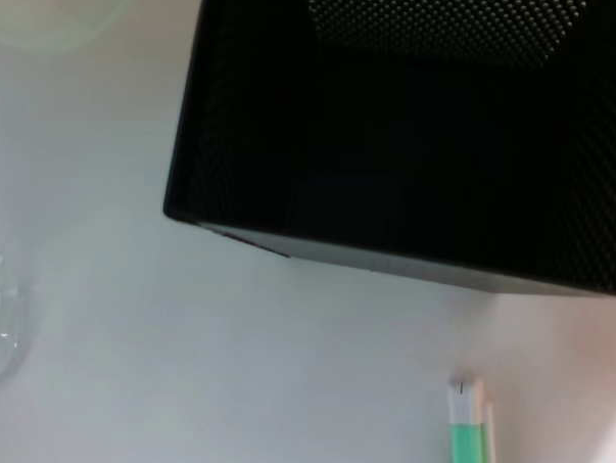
How far back from the lens is the spot at x=275, y=427 (cm)? 19.9 cm.
How far back from the lens is the spot at x=139, y=95 (cm)? 21.7 cm.
How far back from the lens is the spot at x=574, y=425 (cm)? 18.7 cm.
How far back from the lens is the spot at x=347, y=384 (cm)? 19.7 cm.
